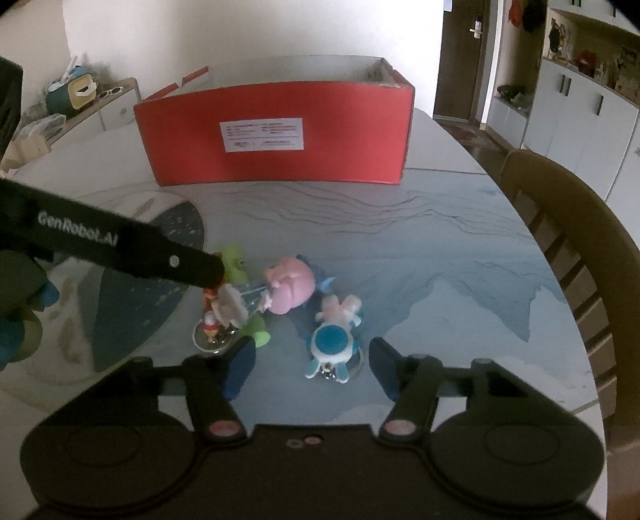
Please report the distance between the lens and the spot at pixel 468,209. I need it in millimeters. Around 267 millimeters.
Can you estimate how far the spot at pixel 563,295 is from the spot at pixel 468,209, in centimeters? I get 12.8 centimeters.
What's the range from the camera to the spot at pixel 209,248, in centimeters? Estimated at 23.7 centimeters.
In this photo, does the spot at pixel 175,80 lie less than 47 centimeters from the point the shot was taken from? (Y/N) N
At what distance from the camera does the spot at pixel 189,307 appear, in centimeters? It's roughly 19.9 centimeters from the lens.
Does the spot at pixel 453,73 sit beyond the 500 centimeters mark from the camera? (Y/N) N
